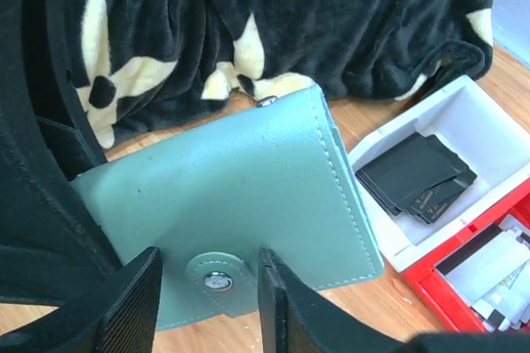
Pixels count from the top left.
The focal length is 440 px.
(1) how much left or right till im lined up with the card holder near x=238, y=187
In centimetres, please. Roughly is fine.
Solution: My estimate is 1 cm to the right.
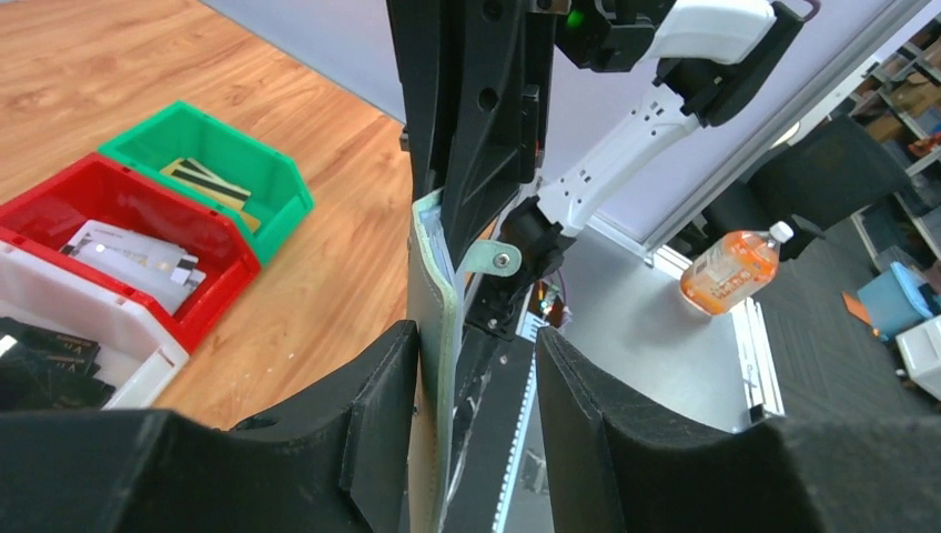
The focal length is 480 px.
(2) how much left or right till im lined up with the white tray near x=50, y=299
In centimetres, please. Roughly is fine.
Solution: My estimate is 36 cm to the left.
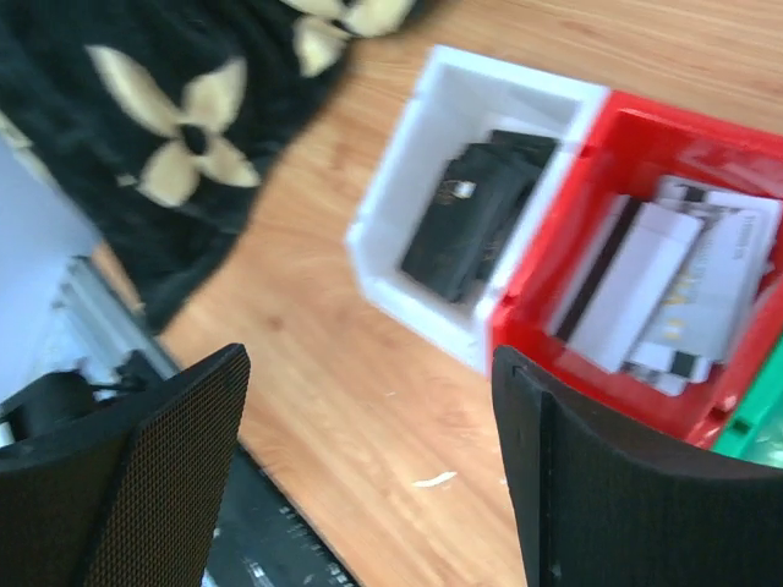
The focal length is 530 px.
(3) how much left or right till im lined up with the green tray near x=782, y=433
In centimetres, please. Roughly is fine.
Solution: My estimate is 22 cm to the right.
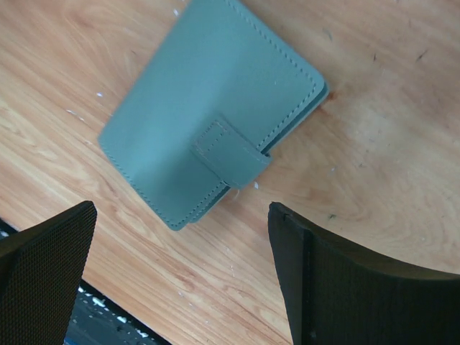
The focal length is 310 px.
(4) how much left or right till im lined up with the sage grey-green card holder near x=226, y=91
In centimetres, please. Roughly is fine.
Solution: My estimate is 2 cm to the right.
